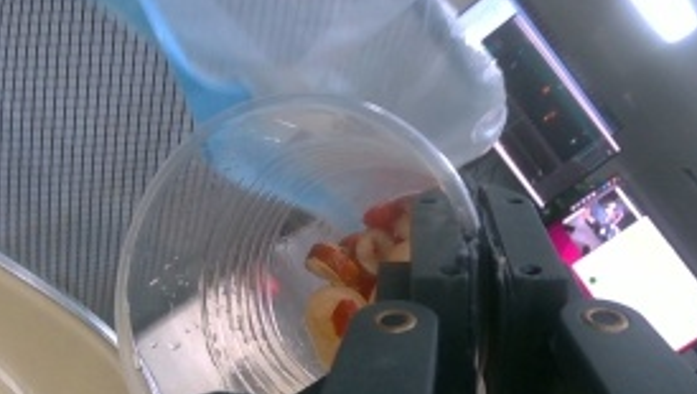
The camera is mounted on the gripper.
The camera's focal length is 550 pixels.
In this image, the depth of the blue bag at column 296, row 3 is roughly 0.161m.
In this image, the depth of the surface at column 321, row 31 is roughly 0.164m.
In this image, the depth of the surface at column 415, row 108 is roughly 0.189m.
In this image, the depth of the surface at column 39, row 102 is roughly 0.205m.
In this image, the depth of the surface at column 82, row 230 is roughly 0.223m.
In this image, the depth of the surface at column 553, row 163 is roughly 1.831m.
